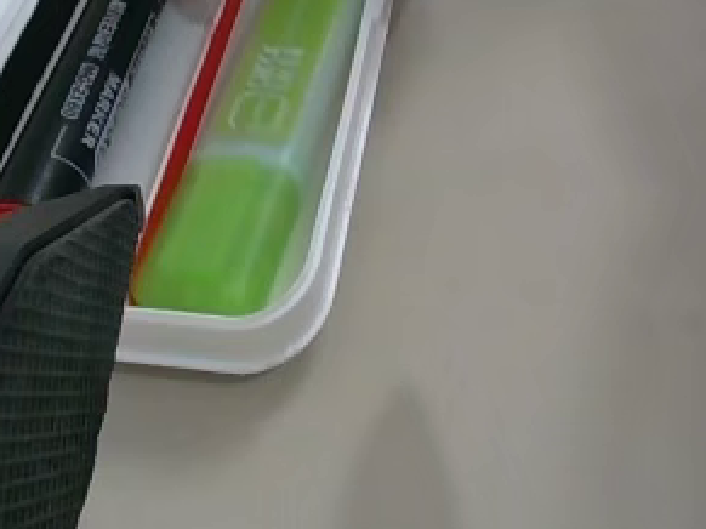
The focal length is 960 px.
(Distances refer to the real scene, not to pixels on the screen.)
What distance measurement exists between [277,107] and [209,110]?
22 mm

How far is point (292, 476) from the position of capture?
178 millimetres

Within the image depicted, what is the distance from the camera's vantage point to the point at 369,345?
0.637ft

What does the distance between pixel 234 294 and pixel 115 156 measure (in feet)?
0.199

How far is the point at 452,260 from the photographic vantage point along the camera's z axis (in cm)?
20.3

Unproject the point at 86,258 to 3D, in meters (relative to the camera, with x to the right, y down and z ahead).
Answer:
(-0.024, -0.001, 0.089)

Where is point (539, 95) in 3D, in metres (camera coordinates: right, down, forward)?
(0.045, -0.041, 0.229)

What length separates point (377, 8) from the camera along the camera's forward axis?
0.239m

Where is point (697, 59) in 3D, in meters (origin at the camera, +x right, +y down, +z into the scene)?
(0.085, -0.051, 0.229)

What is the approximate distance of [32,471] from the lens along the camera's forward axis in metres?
0.076

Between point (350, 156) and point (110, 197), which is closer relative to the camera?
point (110, 197)

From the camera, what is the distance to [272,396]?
19.0 cm

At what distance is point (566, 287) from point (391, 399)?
42mm

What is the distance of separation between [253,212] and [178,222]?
0.051 feet

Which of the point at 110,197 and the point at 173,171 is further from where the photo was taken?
the point at 173,171

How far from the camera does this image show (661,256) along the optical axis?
196mm

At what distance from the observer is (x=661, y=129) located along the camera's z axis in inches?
8.52

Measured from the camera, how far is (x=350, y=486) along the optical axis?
17.6 cm

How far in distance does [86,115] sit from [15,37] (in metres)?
0.036

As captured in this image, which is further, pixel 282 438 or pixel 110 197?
pixel 282 438
